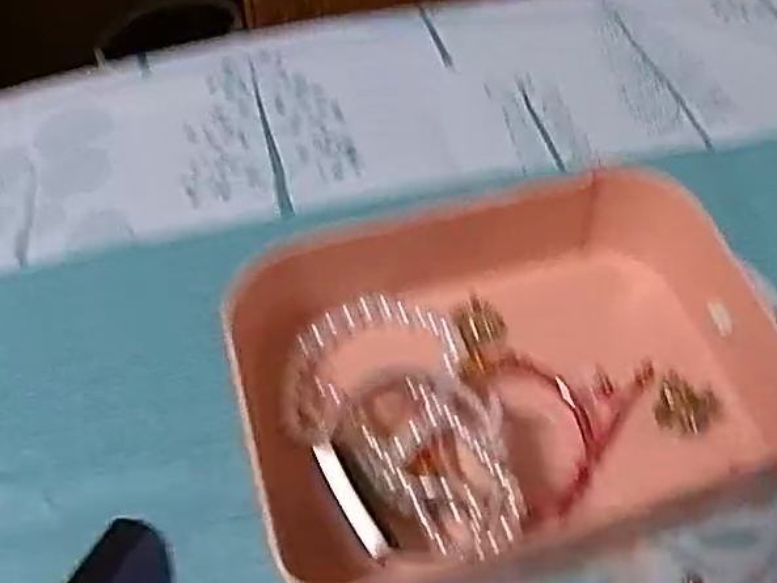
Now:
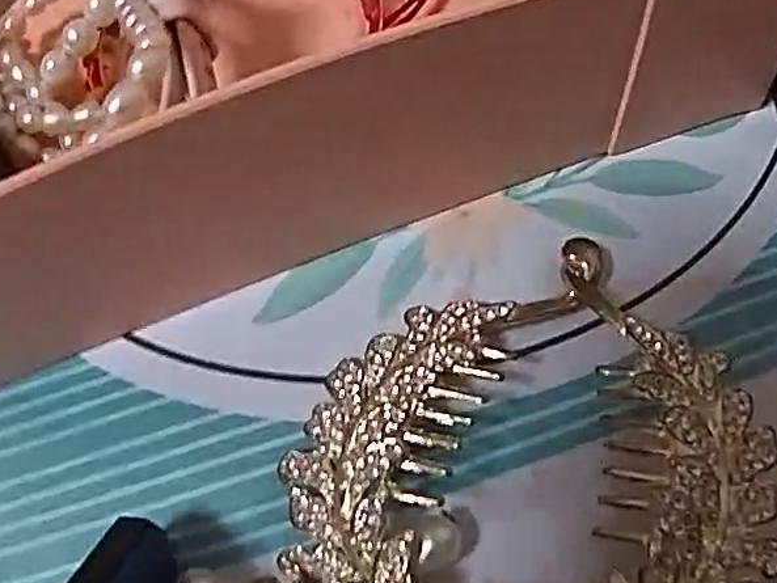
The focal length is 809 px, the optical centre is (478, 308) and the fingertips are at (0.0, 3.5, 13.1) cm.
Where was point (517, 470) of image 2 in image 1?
out of view
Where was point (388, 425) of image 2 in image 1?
out of view
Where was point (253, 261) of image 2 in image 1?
[526, 577]
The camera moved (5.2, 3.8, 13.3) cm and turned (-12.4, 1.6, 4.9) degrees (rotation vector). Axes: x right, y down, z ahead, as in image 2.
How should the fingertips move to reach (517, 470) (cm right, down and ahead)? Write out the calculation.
Match in image 1: out of view, so can't triangulate
Estimated depth ≈ 12.3 cm
Right of the camera = (x − centre x) × depth ÷ focal length = (517 − 478) × 12.3 ÷ 809 = 0.6 cm
Down from the camera = (y − centre y) × depth ÷ focal length = (470 − 308) × 12.3 ÷ 809 = 2.5 cm
From the fingertips = (right, down, depth) − fingertips = (0.6, 2.5, 12.3) − (0.0, 3.5, 13.1) = (0.6, -1.0, -0.8) cm
Would closing now pinch that exact spot? maybe
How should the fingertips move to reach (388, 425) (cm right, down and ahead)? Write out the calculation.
Match in image 1: out of view, so can't triangulate
Estimated depth ≈ 12.0 cm
Right of the camera = (x − centre x) × depth ÷ focal length = (388 − 478) × 12.0 ÷ 809 = -1.3 cm
Down from the camera = (y − centre y) × depth ÷ focal length = (425 − 308) × 12.0 ÷ 809 = 1.7 cm
From the fingertips = (right, down, depth) − fingertips = (-1.3, 1.7, 12.0) − (0.0, 3.5, 13.1) = (-1.3, -1.8, -1.1) cm
Would closing now pinch that exact spot? no
